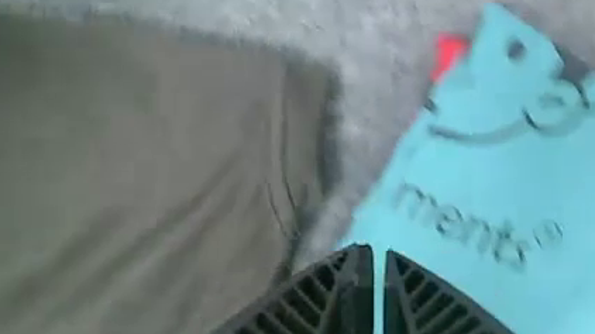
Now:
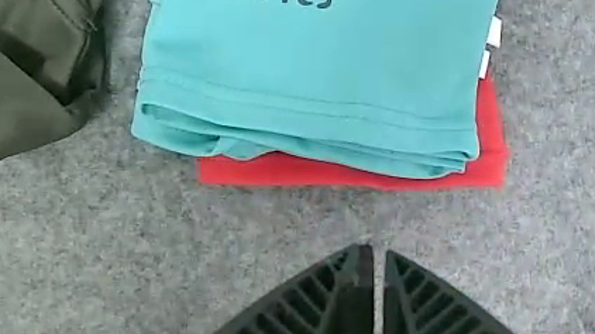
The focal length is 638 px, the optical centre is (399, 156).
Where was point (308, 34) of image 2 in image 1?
[494, 291]
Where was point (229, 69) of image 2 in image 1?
hidden
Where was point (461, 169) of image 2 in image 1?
out of view
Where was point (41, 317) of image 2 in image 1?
out of view
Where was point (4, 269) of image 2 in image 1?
out of view
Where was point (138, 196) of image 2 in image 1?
out of view
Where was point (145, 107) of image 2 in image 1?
out of view
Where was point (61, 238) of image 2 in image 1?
out of view
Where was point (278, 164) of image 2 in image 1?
out of view
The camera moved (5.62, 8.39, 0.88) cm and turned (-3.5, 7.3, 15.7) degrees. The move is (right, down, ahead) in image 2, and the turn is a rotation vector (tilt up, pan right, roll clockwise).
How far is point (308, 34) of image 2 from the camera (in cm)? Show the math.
Match in image 1: (494, 291)
Lens distortion: small
Without the rotation = (494, 291) rotated by (3.5, -7.3, -15.7) degrees = (439, 231)
Shift in y = 231 - 34 = 197 px
Pixels from centre = 231 - 156 = 75 px
Depth = (focal length * move down - pixels from centre * move ahead) / shift = (638 * 8.39 - 75 * 0.88) / 197 = (5352.82 - 66) / 197 = 5286.82 / 197 = 26.8 cm
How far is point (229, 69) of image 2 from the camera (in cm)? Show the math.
Match in image 1: hidden, so can't triangulate
Depth ~ 25.8 cm
